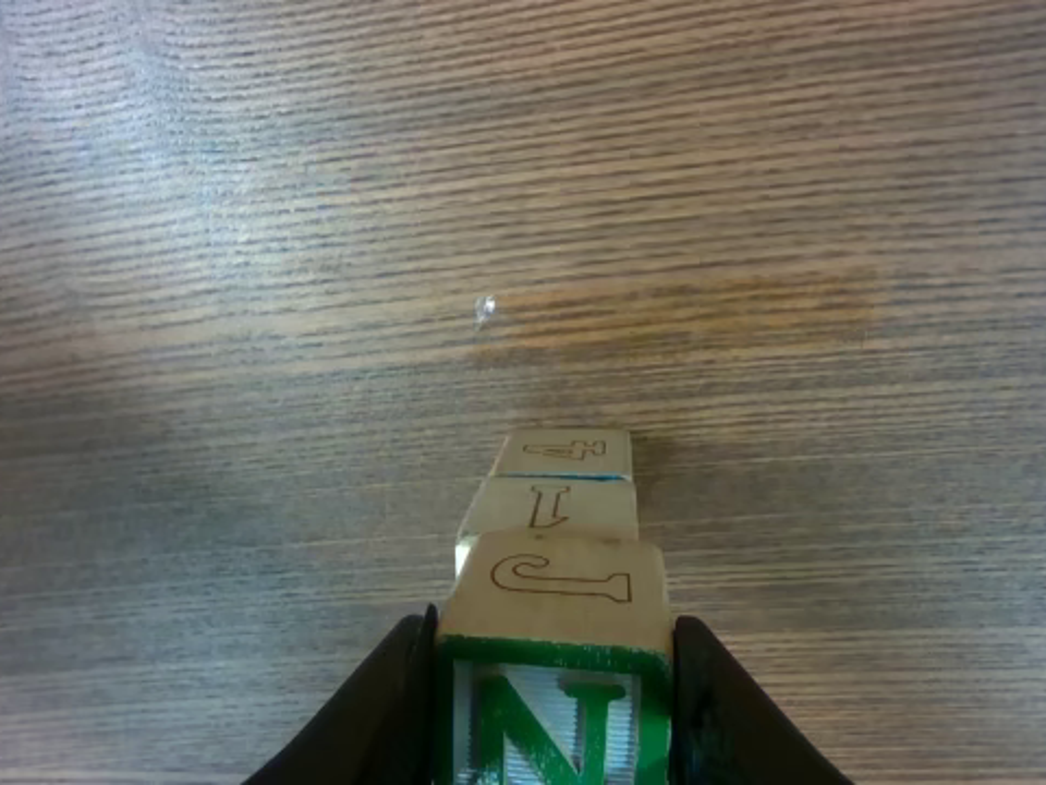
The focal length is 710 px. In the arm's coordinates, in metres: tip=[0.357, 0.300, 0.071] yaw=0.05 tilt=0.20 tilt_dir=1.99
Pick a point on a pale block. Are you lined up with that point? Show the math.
Pale block: pixel (576, 454)
Going straight down, the gripper lands at: (551, 650)
Gap right in the image ≈ 0.000 m
Gap up in the image ≈ 0.006 m
Image right, in the arm's axes = (cos(yaw), sin(yaw)) = (cos(0.05), sin(0.05)) = (0.999, 0.050)
Image up, in the arm's axes = (-sin(yaw), cos(yaw)) = (-0.050, 0.999)
Move = gap right * image right + gap up * image up = 0.000 * (0.999, 0.050) + 0.006 * (-0.050, 0.999) = (0.000, 0.006) m
Goal = tip + move = (0.357, 0.300) + (0.000, 0.006) = (0.357, 0.306) m
Length of the move = sqrt(0.000^2 + 0.006^2) = 0.006 m
Lined up (within 0.02 m)? 0.006 < 0.02, so yes
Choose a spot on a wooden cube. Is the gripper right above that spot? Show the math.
Wooden cube: pixel (556, 618)
Going straight down, the gripper lands at: (551, 650)
Gap right in the image ≈ 0.000 m
Gap up in the image ≈ 0.007 m
Image right, in the arm's axes = (cos(yaw), sin(yaw)) = (cos(0.05), sin(0.05)) = (0.999, 0.050)
Image up, in the arm's axes = (-sin(yaw), cos(yaw)) = (-0.050, 0.999)
Move = gap right * image right + gap up * image up = 0.000 * (0.999, 0.050) + 0.007 * (-0.050, 0.999) = (0.000, 0.007) m
Goal = tip + move = (0.357, 0.300) + (0.000, 0.007) = (0.357, 0.307) m
Length of the move = sqrt(0.000^2 + 0.007^2) = 0.007 m
Lined up (within 0.02 m)? 0.007 < 0.02, so yes
